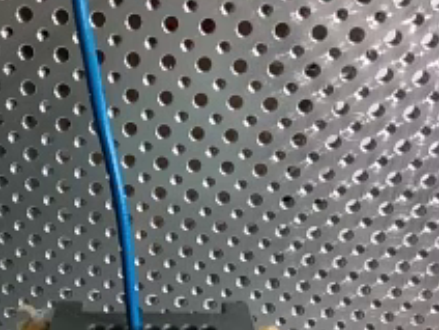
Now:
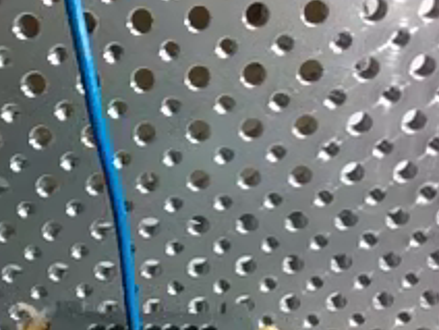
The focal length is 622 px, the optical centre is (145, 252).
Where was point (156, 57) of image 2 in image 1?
[165, 238]
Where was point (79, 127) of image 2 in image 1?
[118, 267]
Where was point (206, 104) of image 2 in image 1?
[190, 264]
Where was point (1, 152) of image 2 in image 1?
[71, 275]
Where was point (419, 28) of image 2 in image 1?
[308, 241]
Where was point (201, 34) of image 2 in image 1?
[191, 231]
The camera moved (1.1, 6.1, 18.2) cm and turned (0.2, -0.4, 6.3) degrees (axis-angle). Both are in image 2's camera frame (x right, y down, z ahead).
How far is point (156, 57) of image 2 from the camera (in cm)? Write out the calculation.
In image 1: (165, 238)
Lens distortion: small
With the camera's turn undone = (165, 238) rotated by (-0.2, 0.4, -6.3) degrees = (168, 238)
Parallax in y = 238 - 57 = 181 px
Pixels from centre = 238 - 252 = -14 px
Depth = (focal length · move down - pixels from centre · move ahead) / parallax = (622 · 6.1 - (-14) · 18.2) / 181 = (3794.2 - (-254.8)) / 181 = 4049 / 181 = 22.4 cm
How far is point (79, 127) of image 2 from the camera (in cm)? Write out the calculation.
In image 1: (118, 267)
Lens distortion: small
With the camera's turn undone = (118, 267) rotated by (-0.2, 0.4, -6.3) degrees = (124, 272)
Parallax in y = 272 - 127 = 145 px
Pixels from centre = 272 - 252 = 20 px
Depth = (focal length · move down - pixels from centre · move ahead) / parallax = (622 · 6.1 - 20 · 18.2) / 145 = (3794.2 - 364) / 145 = 3430.2 / 145 = 23.7 cm
